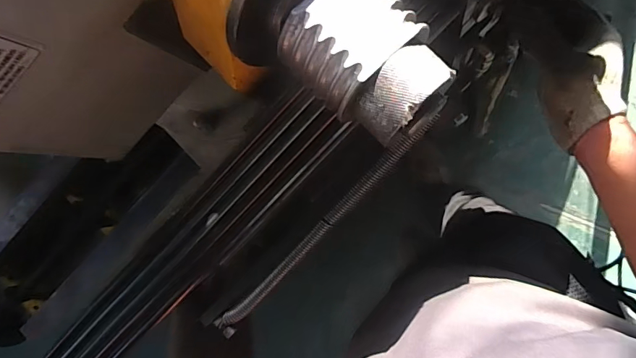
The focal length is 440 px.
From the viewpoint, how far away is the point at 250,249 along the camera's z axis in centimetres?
39.4

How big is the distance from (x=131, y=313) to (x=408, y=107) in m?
0.316

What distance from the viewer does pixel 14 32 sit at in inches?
14.70

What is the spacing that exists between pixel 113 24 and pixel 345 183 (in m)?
0.270

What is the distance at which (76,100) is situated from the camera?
482 mm

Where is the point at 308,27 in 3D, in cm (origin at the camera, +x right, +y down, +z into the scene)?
(-0.5, -9.8, 28.4)

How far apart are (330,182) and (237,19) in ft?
0.530

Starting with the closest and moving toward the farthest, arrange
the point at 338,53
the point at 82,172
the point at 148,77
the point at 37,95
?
the point at 338,53, the point at 37,95, the point at 148,77, the point at 82,172

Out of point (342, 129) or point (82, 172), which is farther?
point (82, 172)

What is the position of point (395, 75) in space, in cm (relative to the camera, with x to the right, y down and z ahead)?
(5.0, -6.6, 27.6)

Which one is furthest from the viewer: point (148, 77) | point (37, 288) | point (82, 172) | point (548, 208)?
point (548, 208)

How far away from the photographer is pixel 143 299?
0.406 m

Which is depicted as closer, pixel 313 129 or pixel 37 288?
pixel 313 129

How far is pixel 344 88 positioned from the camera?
11.34 inches

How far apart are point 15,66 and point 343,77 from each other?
303mm

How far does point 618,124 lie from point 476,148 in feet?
3.445

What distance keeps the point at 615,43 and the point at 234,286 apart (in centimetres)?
41.3

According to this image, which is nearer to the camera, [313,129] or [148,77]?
[313,129]

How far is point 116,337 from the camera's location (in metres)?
0.417

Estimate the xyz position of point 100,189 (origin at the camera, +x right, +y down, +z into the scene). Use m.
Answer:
(-0.500, 0.024, 1.054)

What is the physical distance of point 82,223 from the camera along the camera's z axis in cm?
108.9

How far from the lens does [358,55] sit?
27.7 cm

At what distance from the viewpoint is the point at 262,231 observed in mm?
386
